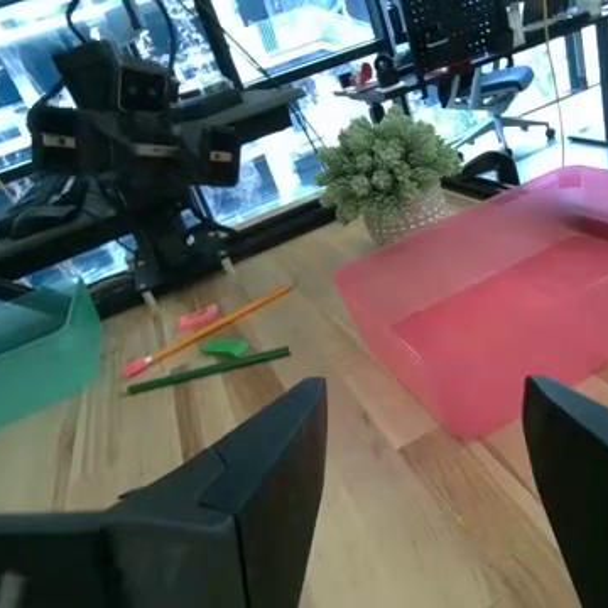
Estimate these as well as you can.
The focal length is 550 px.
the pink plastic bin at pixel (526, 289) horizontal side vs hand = right
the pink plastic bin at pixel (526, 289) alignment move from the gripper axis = right: 0.114 meters; down: 0.096 meters
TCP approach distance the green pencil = 0.349 meters
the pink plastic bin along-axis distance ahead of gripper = 0.350 meters
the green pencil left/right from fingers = left: 0.120 meters
